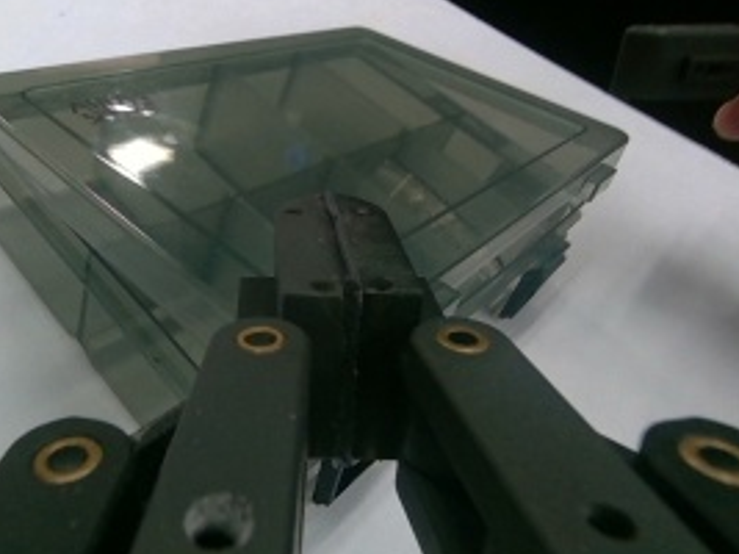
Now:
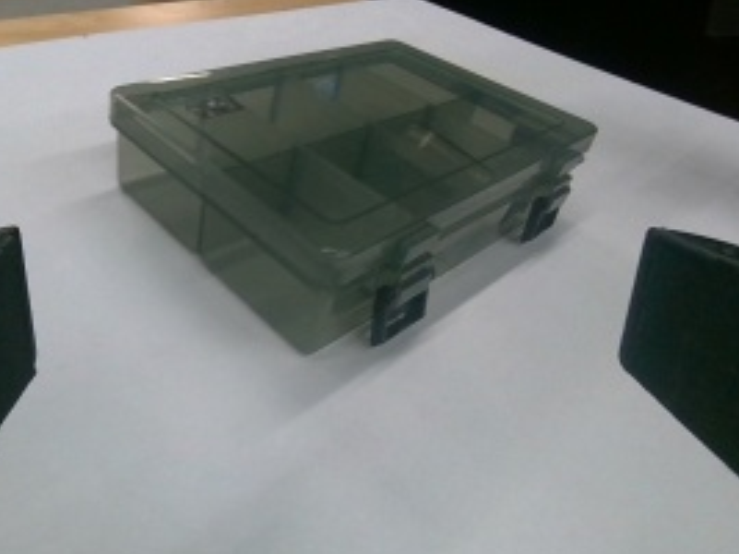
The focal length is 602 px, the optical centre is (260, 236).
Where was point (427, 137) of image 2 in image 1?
[403, 181]
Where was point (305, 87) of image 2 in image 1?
[248, 89]
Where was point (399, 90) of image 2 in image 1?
[368, 101]
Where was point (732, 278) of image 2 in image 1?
on the gripper
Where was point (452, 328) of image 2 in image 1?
hidden
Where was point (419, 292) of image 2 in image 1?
hidden
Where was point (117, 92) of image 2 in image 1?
out of view
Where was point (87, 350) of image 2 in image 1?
out of view
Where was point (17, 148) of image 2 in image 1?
out of view
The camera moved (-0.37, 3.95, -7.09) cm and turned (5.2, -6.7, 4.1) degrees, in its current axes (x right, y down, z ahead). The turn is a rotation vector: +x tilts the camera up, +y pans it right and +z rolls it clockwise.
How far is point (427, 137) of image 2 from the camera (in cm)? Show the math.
Same point in image 1: (403, 181)
Lens distortion: small
With the camera's turn undone = (403, 181) rotated by (-5.2, 6.7, -4.1) degrees = (476, 222)
Disparity in y = 222 − 137 = 85 px
Pixels from centre = 222 − 236 = -14 px
Depth = (focal length × move down − pixels from centre × move ahead) / disparity = (602 × 3.95 − (-14) × (-7.09)) / 85 = (2377.9 − 99.26) / 85 = 2278.64 / 85 = 26.8 cm
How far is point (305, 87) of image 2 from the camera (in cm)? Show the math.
Same point in image 1: (248, 89)
Lens distortion: small
With the camera's turn undone = (248, 89) rotated by (-5.2, 6.7, -4.1) degrees = (310, 144)
Disparity in y = 144 − 87 = 57 px
Pixels from centre = 144 − 236 = -92 px
Depth = (focal length × move down − pixels from centre × move ahead) / disparity = (602 × 3.95 − (-92) × (-7.09)) / 57 = (2377.9 − 652.28) / 57 = 1725.62 / 57 = 30.3 cm
